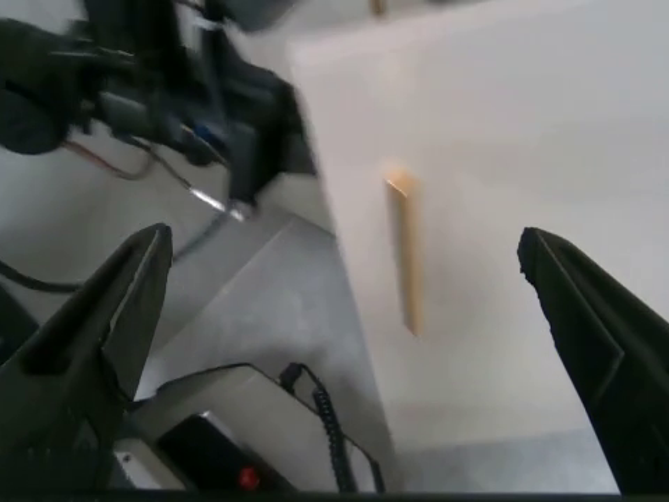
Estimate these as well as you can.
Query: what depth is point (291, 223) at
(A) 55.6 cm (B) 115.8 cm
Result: B
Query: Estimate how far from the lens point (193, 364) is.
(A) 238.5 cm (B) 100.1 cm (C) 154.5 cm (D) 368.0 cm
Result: B
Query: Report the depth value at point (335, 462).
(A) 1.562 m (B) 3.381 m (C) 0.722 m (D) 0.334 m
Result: C
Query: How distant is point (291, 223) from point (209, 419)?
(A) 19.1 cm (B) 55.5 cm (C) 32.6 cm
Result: B
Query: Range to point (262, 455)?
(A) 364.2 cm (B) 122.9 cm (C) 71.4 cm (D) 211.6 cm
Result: C
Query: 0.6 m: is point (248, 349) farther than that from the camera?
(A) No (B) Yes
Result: B
